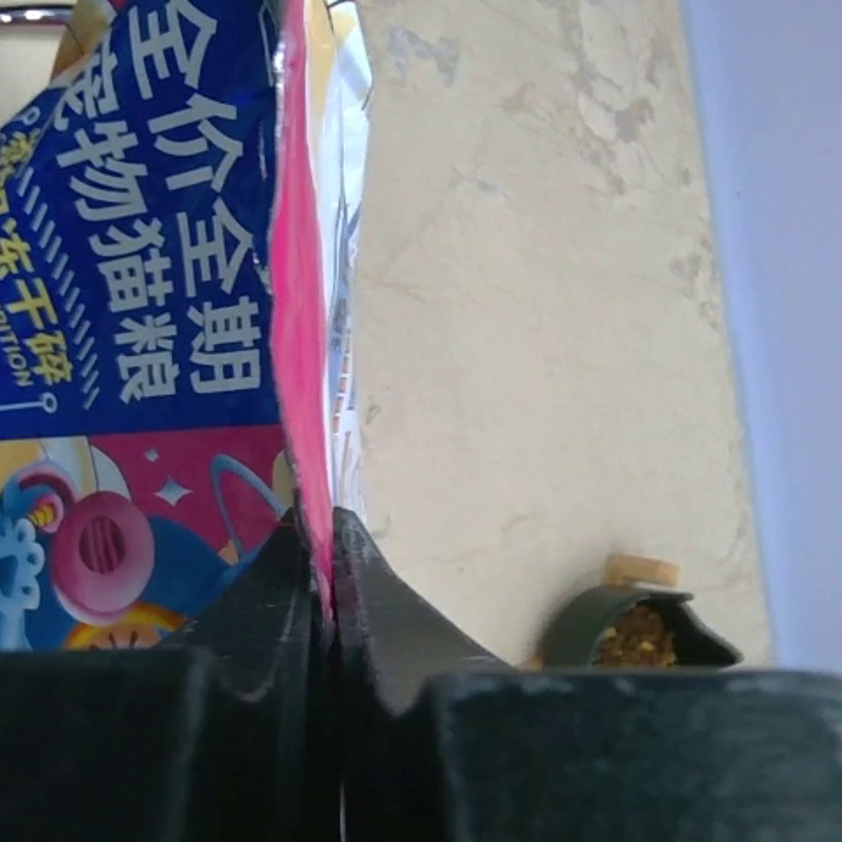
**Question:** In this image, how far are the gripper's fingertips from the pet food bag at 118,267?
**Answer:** 8.1 centimeters

